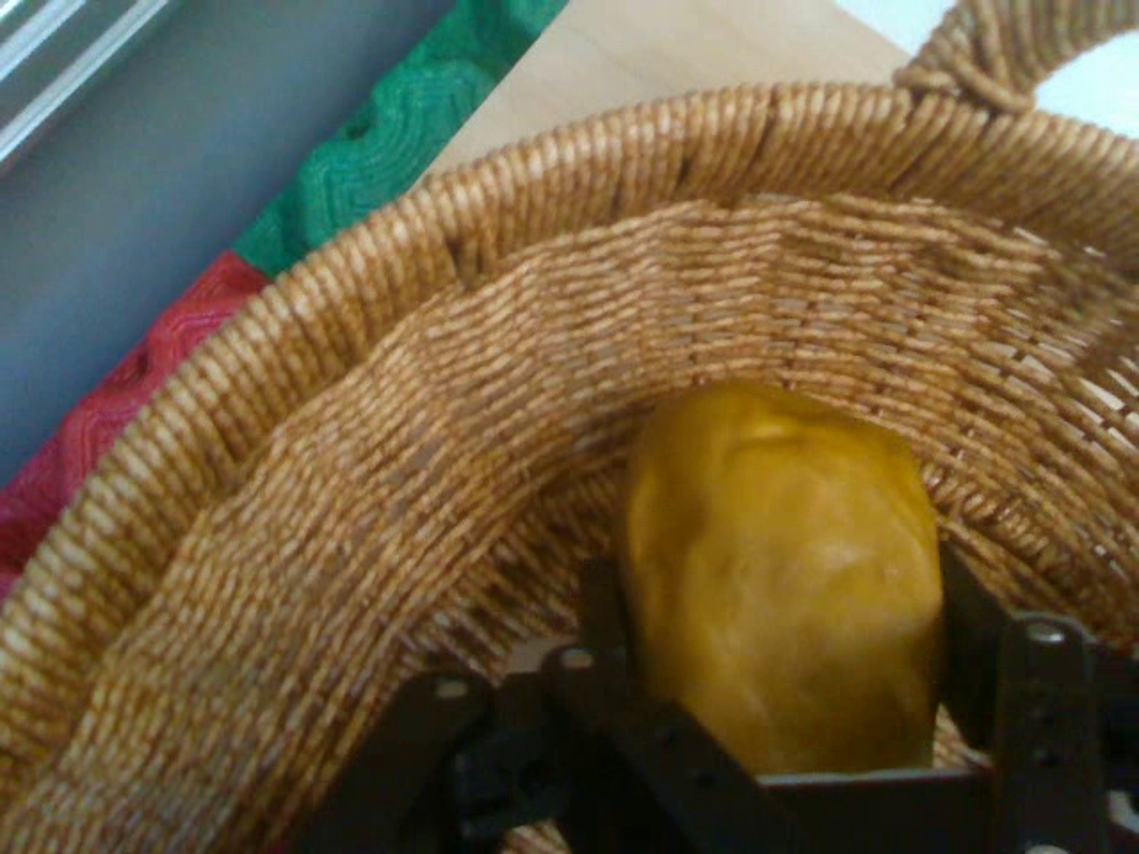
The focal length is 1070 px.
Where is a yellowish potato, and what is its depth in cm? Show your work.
Pixel: (782, 568)
Opposite edges: (622, 577), (940, 577)
Size in the image = 940 - 622 = 318 px
Physical size ≈ 4.7 cm
Distance = focal length × physical size / size in the image = 1070 × 4.7 / 318 = 15.8 cm
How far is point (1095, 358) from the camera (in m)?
0.216
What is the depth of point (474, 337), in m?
0.199
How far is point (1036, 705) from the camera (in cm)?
11.8
